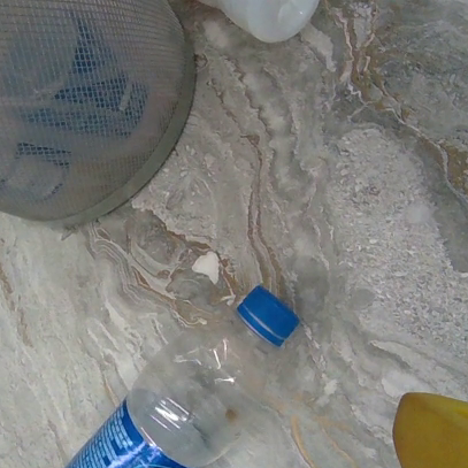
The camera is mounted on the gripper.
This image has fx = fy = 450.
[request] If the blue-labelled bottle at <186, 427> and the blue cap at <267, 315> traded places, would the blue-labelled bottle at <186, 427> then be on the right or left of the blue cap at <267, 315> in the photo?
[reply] right
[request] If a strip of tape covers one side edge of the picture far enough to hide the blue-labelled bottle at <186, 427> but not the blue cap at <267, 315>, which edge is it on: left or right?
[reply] left
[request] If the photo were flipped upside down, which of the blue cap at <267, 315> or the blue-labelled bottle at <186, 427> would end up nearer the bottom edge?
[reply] the blue cap
